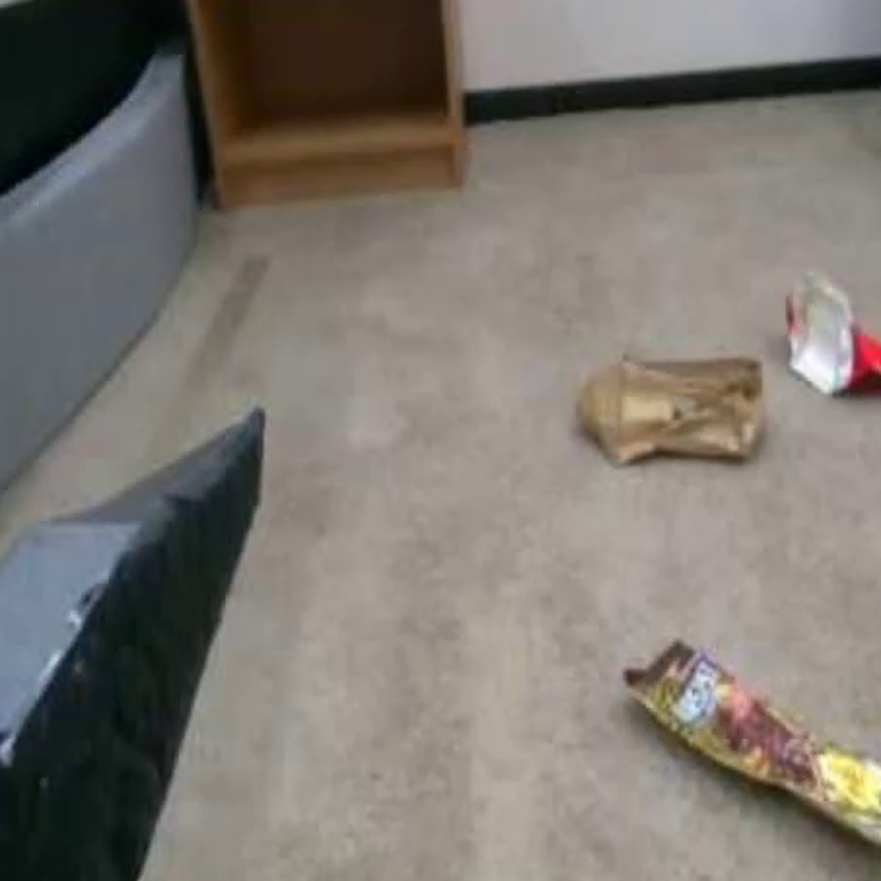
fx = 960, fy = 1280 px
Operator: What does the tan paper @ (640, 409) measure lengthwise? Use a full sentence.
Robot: The physical length of the tan paper @ (640, 409) comes to roughly 18 cm.
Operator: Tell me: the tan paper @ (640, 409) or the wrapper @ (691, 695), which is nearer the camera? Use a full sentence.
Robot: From the camera's viewpoint, the closer of the tan paper @ (640, 409) and the wrapper @ (691, 695) is the wrapper.
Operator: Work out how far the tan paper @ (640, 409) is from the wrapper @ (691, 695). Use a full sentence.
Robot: The direct distance between the tan paper @ (640, 409) and the wrapper @ (691, 695) works out to 30 cm.
